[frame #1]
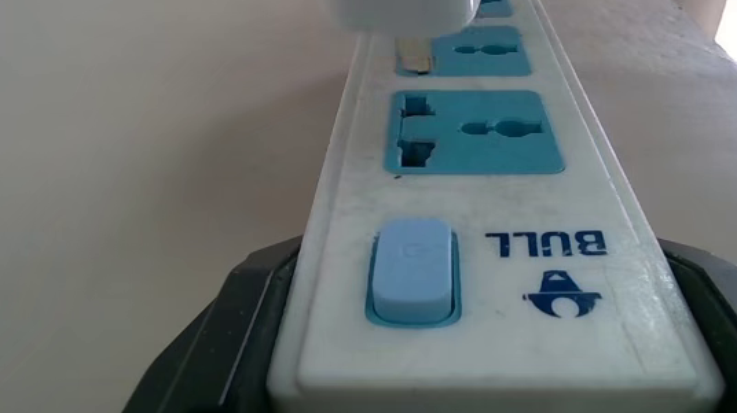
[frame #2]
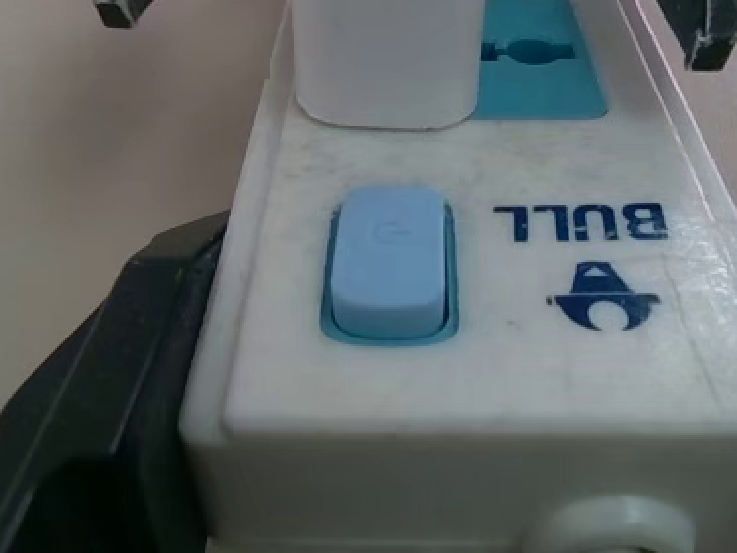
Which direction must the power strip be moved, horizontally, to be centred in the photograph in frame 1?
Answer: left
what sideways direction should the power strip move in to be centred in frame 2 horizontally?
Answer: left
